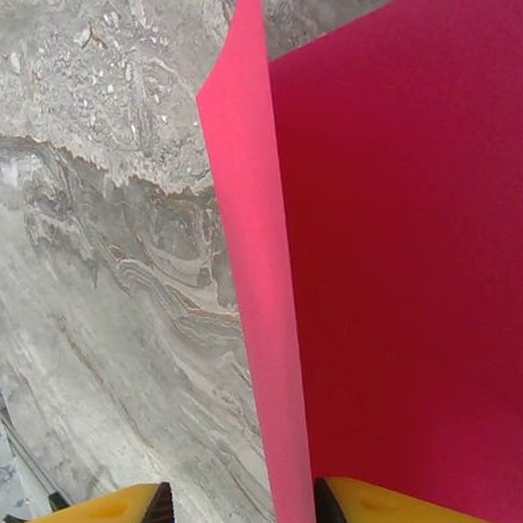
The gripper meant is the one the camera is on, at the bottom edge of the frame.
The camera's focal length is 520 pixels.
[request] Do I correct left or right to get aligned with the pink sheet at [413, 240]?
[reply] right
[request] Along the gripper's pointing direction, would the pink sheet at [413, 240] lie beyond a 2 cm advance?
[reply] yes
